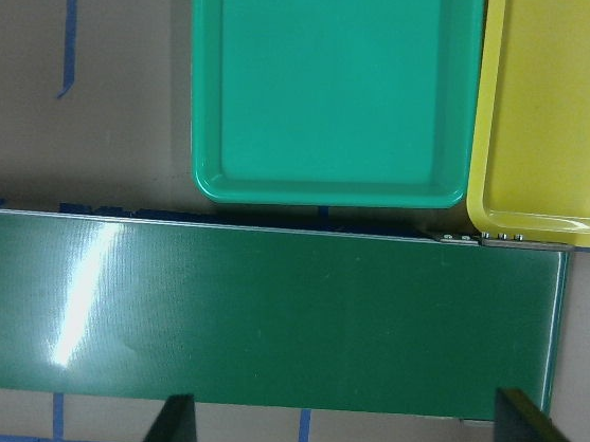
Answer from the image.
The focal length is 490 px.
How far back from the lens is the surface at (x=419, y=282) (inches)?
Answer: 16.0 in or so.
How far back from the lens is the surface at (x=525, y=264) (inches)?
Answer: 15.9 in or so.
How far back from the lens is the surface at (x=230, y=103) (inches)?
Answer: 18.0 in or so.
How far back from the lens is the surface at (x=93, y=59) (inches)?
Answer: 18.0 in or so.
How far back from the lens is the surface at (x=228, y=110) (inches)?
Answer: 18.1 in or so.
How far back from the lens is the surface at (x=559, y=323) (inches)?
Answer: 16.3 in or so.
What's the z-distance of the surface at (x=329, y=402) from the camera (inches)?
Answer: Roughly 16.5 in.
What's the as-the-crow-flies distance from the surface at (x=93, y=59) to the surface at (x=559, y=323) (inches)?
Answer: That's roughly 18.7 in.
